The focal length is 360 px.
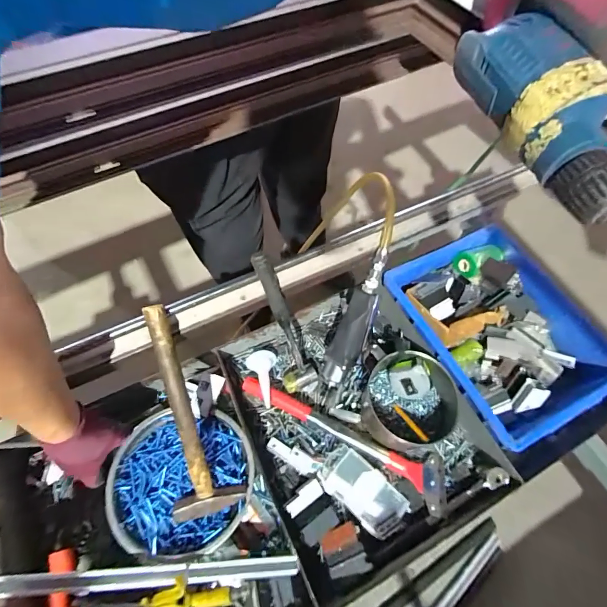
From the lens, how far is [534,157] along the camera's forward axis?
0.26 meters

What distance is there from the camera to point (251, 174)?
597mm

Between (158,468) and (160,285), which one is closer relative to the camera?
(158,468)

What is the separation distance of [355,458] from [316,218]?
2.158 feet

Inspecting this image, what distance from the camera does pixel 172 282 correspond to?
4.330ft

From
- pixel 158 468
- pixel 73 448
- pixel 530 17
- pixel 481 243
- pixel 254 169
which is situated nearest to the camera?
pixel 530 17

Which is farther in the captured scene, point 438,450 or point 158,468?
point 438,450

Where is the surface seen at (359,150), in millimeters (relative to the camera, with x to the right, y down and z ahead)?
(258, -700, 1640)

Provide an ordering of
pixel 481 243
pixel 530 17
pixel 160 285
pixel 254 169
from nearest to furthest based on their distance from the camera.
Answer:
pixel 530 17, pixel 254 169, pixel 481 243, pixel 160 285

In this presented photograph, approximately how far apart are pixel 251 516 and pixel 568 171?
58.6cm

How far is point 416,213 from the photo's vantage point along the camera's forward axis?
616 mm

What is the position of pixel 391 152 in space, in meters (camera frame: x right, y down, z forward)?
(0.406, -0.694, 1.654)

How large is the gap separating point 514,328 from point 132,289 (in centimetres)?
118.7

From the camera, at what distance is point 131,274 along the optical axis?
4.324ft

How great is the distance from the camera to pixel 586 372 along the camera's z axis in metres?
0.63

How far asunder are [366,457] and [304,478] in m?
0.11

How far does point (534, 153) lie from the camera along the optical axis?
25.8 cm

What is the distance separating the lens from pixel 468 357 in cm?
65.4

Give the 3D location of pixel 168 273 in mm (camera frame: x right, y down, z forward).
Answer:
(-503, -113, 1337)

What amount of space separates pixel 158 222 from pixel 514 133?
1.45 meters

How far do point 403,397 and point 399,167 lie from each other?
1.30m

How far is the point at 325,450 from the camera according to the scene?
2.001 feet
